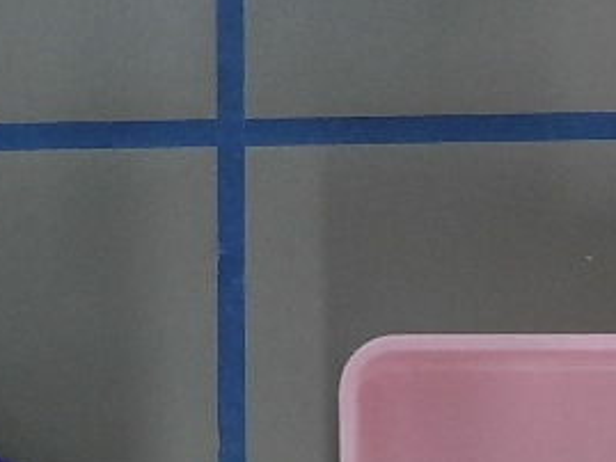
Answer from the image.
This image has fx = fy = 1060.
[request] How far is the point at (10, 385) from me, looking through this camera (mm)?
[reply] 375
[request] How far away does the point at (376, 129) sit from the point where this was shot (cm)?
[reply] 38.6
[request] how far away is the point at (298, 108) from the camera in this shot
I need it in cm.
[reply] 38.6
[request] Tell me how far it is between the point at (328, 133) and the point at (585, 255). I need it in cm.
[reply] 10.0
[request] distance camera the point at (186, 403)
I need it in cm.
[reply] 37.5
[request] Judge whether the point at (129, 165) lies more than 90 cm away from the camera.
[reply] No
